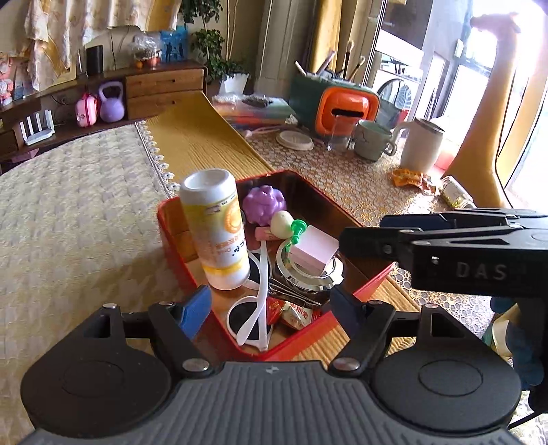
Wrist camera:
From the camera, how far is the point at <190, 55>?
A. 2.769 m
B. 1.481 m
B
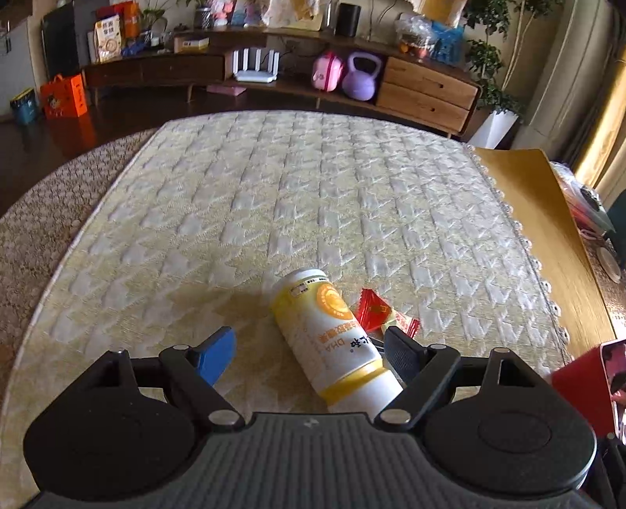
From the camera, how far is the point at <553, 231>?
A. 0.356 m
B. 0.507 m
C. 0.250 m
A
